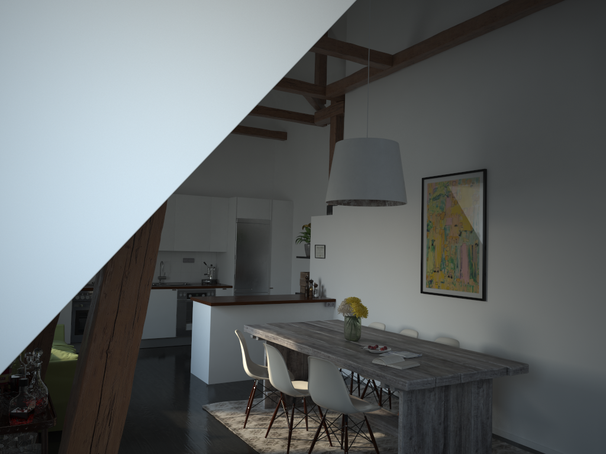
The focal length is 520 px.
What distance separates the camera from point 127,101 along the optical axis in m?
1.13

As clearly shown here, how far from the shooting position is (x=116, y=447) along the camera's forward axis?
162 cm

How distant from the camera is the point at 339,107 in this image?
684 centimetres

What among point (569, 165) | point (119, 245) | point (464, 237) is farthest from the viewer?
point (464, 237)

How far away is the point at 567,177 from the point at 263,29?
3.48 m

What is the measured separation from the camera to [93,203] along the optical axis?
1.09 meters

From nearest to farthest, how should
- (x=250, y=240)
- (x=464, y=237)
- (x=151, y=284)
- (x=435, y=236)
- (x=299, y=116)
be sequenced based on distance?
(x=151, y=284) → (x=464, y=237) → (x=435, y=236) → (x=299, y=116) → (x=250, y=240)

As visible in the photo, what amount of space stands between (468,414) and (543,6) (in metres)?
3.14

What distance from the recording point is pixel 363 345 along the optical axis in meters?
4.25

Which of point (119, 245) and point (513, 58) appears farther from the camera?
point (513, 58)

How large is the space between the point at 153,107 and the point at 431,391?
116 inches

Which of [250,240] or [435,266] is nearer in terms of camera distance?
[435,266]

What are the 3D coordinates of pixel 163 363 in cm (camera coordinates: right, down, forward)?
(-182, 178, 683)

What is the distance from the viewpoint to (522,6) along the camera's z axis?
416 centimetres

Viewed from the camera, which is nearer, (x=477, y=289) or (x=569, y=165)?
(x=569, y=165)

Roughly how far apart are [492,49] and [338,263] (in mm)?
3112

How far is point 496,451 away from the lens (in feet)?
13.4

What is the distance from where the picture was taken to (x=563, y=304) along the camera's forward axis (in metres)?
4.03

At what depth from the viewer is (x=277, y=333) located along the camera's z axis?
4.72 metres

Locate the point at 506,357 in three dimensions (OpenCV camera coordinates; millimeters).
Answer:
(1727, 1111, 4447)

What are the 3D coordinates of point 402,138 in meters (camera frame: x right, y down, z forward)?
(1.09, -0.96, 5.72)

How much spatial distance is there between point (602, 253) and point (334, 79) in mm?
5272

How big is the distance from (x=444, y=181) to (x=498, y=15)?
60.6 inches
